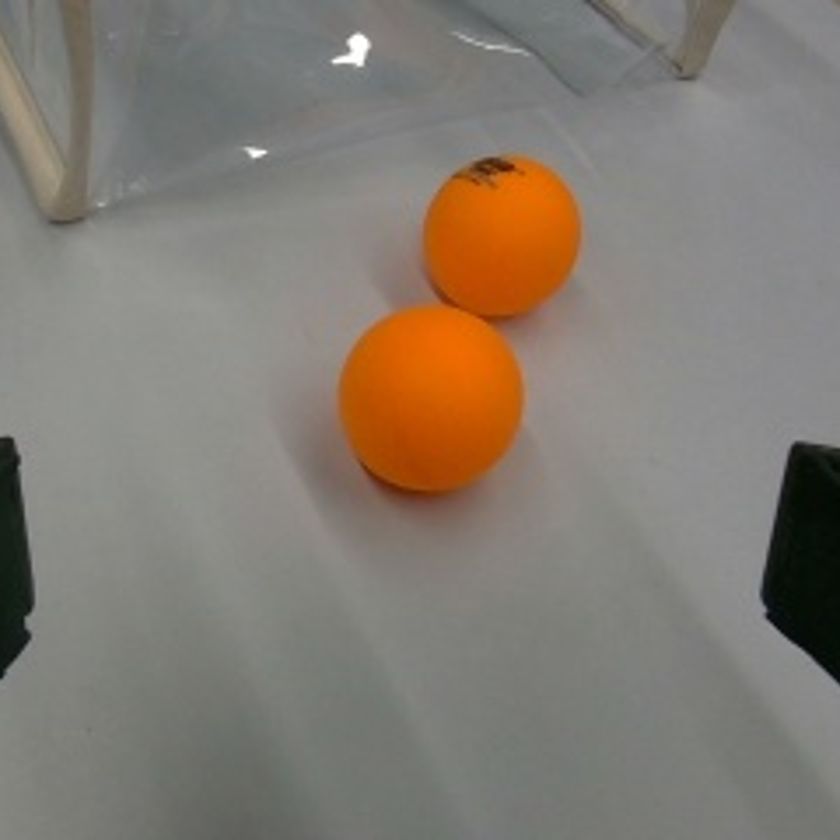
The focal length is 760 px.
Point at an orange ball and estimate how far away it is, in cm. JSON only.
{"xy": [432, 376], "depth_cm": 15.1}
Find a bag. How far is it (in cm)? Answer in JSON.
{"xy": [148, 96], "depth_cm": 23.7}
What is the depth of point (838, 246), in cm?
24.1
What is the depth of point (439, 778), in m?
0.143
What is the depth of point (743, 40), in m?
0.303
